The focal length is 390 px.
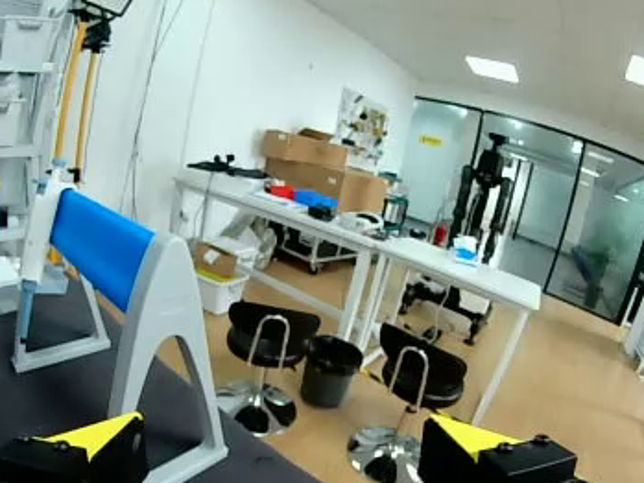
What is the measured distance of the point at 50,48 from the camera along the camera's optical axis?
139.9cm

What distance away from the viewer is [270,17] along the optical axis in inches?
122.67

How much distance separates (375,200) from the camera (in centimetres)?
380.8

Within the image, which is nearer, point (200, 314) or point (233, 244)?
point (200, 314)

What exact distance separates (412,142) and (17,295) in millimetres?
6120

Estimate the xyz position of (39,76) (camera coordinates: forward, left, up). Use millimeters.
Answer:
(1640, 1557, 1002)

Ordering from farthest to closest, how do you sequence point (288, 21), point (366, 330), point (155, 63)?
point (288, 21) > point (155, 63) > point (366, 330)

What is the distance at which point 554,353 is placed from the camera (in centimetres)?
295.3

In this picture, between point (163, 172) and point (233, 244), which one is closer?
point (163, 172)

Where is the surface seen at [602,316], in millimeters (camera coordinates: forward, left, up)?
(4378, -3993, -911)

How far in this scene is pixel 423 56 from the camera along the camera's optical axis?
4.510 metres

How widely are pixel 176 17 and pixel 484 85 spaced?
419.9cm

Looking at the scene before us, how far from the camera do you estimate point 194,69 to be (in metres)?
2.698

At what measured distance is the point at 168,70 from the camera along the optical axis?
2.518m

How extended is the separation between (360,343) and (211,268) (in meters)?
1.010

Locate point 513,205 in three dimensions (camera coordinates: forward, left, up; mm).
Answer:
(5177, -2793, 576)

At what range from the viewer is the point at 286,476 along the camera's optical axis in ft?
1.248

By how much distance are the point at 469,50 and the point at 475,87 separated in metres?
1.609

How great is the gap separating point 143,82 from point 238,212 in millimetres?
1520

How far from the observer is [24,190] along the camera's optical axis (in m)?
1.876

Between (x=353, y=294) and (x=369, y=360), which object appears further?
(x=369, y=360)

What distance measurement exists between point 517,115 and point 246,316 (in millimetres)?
5285

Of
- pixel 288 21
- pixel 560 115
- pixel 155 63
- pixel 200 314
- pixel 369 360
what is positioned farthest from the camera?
pixel 560 115
